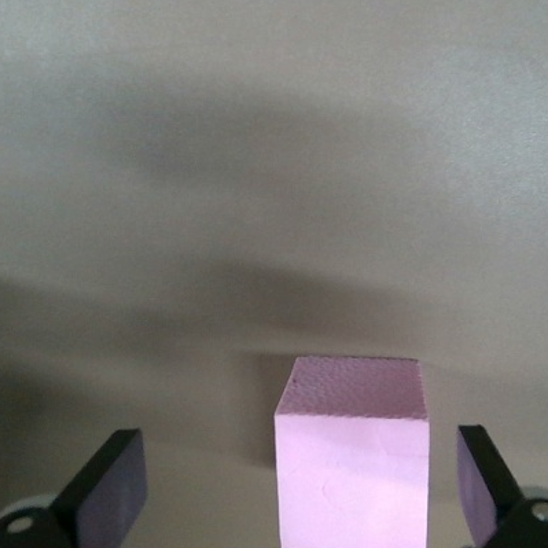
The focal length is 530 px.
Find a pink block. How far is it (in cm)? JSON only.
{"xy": [352, 470], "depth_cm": 20.6}
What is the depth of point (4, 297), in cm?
26.6
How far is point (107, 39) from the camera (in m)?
0.237
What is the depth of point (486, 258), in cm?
24.4
